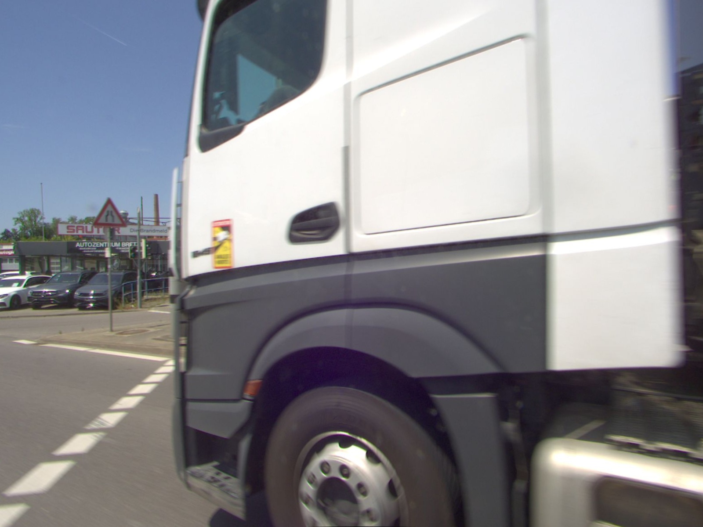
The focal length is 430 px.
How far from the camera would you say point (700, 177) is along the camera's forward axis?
113 centimetres

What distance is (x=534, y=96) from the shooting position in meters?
1.37

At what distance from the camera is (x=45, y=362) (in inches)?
317

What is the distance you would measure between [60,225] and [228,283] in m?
30.6

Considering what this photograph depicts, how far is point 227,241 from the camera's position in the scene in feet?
8.12

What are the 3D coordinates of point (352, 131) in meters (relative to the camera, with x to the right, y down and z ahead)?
(0.00, -0.54, 1.85)

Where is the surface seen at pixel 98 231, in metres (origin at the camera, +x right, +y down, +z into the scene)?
(-16.16, -1.96, 27.96)

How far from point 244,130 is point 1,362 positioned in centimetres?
868

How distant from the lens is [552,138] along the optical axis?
135 centimetres

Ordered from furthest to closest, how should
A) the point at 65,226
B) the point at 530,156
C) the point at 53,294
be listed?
the point at 65,226 > the point at 53,294 > the point at 530,156

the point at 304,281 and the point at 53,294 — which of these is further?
the point at 53,294

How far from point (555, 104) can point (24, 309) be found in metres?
23.9

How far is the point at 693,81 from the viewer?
1.13 m

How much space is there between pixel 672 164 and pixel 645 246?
0.26 m

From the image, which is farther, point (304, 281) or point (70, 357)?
point (70, 357)

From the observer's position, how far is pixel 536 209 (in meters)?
1.37

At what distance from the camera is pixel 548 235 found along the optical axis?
1377 mm

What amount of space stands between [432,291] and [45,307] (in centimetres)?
2395

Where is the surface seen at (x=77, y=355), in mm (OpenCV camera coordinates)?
(-5553, 1794, 8839)

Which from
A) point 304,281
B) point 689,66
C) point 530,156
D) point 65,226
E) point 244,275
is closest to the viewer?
point 689,66

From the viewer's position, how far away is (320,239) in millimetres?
1959

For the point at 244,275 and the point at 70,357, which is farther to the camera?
the point at 70,357

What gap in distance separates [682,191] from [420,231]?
0.86 meters
